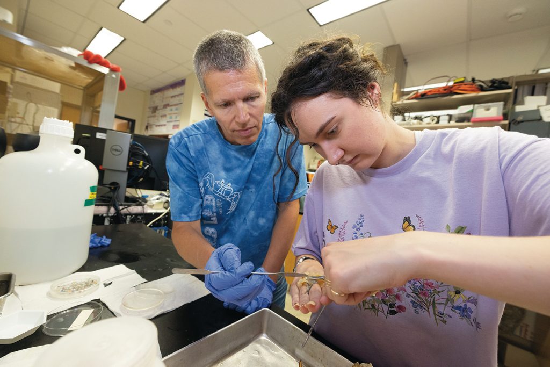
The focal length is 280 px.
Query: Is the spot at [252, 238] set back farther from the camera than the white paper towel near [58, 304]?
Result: Yes
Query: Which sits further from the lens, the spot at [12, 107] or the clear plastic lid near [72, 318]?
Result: It would be the spot at [12, 107].
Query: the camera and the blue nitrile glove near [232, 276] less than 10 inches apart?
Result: No
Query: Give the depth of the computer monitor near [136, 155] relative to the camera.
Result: It's 46.5 inches away.
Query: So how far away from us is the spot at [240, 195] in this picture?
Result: I'd say 27.2 inches.
